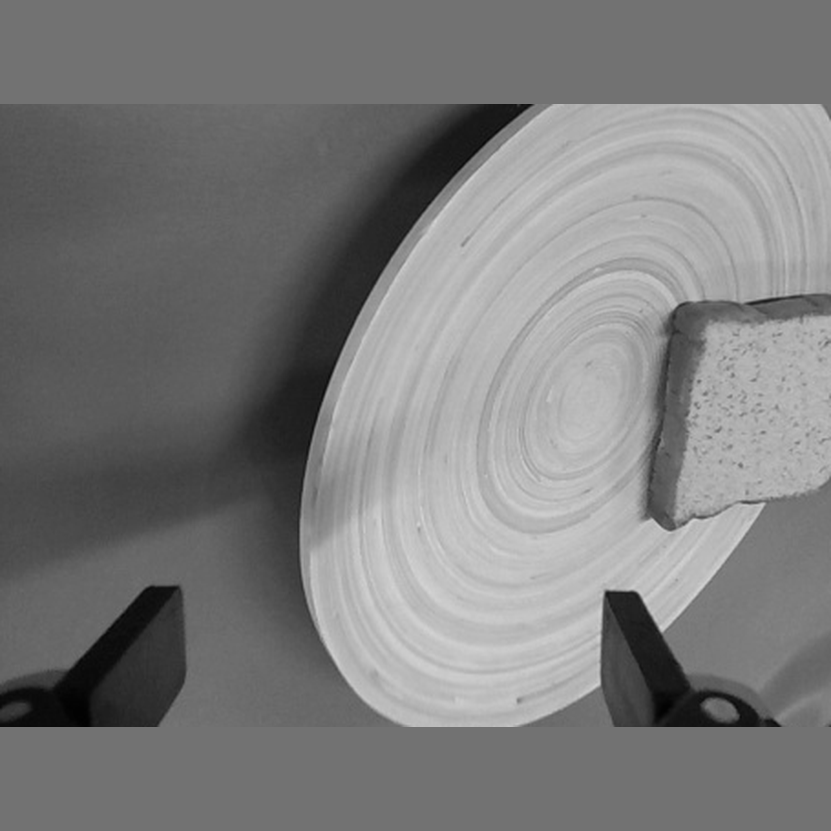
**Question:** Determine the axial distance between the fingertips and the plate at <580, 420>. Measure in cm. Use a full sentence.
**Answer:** The forward offset of the plate at <580, 420> from the gripper's fingertips along the tool axis is 15.2 centimetres.

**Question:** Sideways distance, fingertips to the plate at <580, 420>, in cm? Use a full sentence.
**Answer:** The left/right gap between the gripper fingers and the plate at <580, 420> measures 7.2 centimetres right.

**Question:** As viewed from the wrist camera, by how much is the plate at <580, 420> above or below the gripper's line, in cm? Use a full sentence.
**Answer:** The up/down move of the end effector in its own frame that lines it up with the plate at <580, 420> is 1.2 centimetres up.

